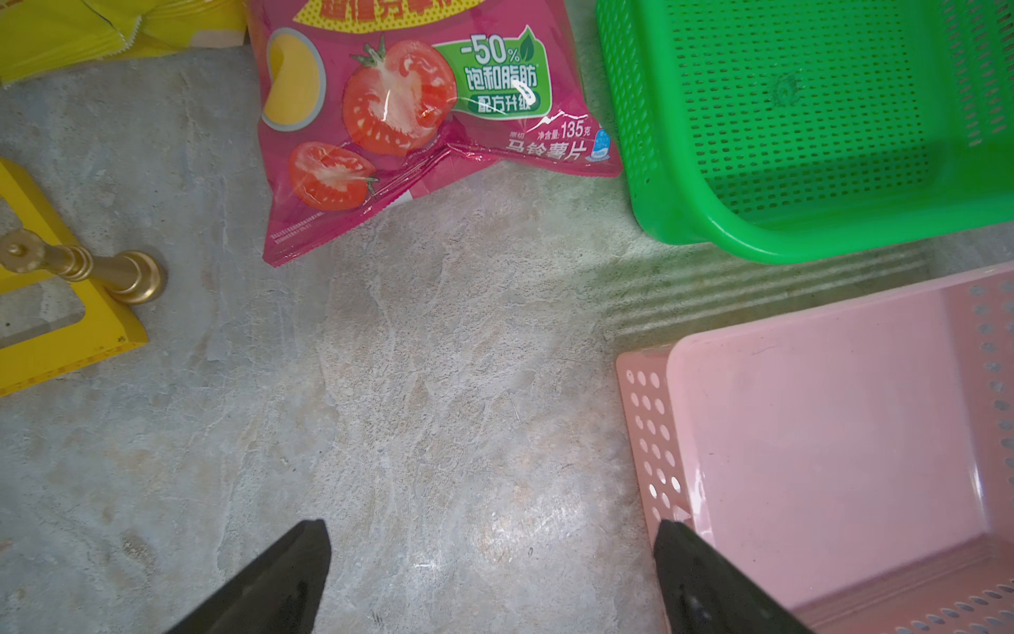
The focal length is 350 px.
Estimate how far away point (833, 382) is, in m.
0.29
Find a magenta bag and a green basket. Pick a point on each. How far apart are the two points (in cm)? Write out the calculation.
Magenta bag: pixel (410, 91), depth ≈ 16.0 cm
Green basket: pixel (818, 122), depth ≈ 30.0 cm
Difference across the image ≈ 32.0 cm
Depth difference = 30.0 - 16.0 = 14.0 cm
Distance = √(difference across the image² + depth difference²) = √(32.0² + 14.0²) = 34.9 cm
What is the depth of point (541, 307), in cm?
25.7
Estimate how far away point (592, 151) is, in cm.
19.8
